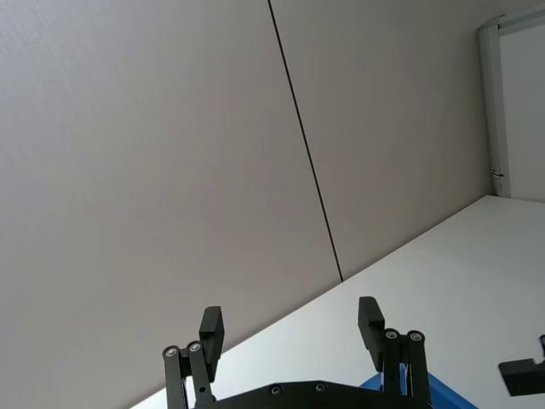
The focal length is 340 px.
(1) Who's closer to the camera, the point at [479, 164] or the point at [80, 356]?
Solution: the point at [80, 356]
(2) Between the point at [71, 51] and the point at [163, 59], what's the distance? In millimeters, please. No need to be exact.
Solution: around 104 mm
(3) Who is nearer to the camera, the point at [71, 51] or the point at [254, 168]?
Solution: the point at [71, 51]
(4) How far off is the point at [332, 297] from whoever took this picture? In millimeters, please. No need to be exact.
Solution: around 575 mm
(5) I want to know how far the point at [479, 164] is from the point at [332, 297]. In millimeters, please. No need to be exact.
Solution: around 455 mm
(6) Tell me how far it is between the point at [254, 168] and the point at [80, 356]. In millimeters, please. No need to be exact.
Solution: around 348 mm
